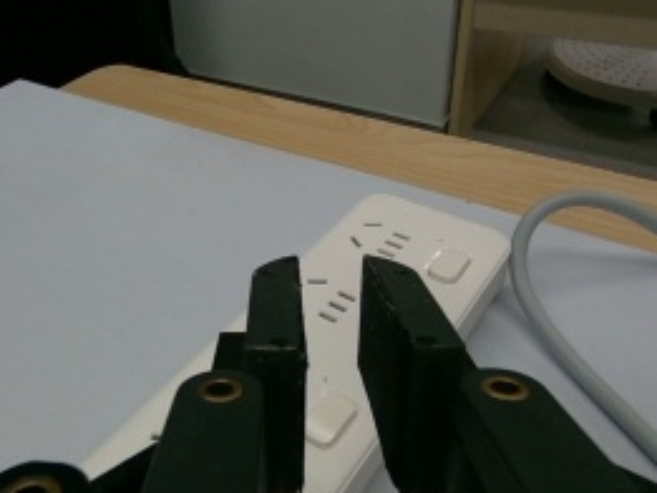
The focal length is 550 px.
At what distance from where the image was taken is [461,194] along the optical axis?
0.339 metres

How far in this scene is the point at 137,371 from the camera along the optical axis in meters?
0.221

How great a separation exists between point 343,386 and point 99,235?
0.598ft

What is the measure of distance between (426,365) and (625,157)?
5.214 ft

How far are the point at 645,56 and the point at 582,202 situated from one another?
1668 mm

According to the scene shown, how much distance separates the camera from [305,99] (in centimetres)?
157.2

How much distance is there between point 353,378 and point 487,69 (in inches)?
59.10

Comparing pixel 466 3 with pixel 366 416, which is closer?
pixel 366 416

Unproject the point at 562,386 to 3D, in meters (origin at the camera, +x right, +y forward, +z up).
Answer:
(0.087, 0.209, -0.052)

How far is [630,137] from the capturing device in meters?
1.518

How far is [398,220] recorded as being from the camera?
241 mm

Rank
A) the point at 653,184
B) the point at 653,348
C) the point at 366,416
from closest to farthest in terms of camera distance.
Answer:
the point at 366,416 → the point at 653,348 → the point at 653,184

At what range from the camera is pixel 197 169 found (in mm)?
338

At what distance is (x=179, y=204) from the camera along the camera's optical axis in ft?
1.015

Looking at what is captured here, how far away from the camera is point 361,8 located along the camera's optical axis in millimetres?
1355

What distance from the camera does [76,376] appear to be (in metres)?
0.219

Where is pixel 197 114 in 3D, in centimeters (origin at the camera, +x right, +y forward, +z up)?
(-10.7, 44.0, 10.7)

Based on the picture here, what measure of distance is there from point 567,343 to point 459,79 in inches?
49.61

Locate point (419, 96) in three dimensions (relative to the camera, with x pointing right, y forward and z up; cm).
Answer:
(22.7, 143.5, 38.2)

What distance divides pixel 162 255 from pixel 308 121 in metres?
0.188

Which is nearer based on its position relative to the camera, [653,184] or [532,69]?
[653,184]

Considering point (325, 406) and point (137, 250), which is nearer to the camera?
point (325, 406)

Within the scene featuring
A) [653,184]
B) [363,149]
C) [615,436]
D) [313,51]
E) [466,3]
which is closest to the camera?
[615,436]
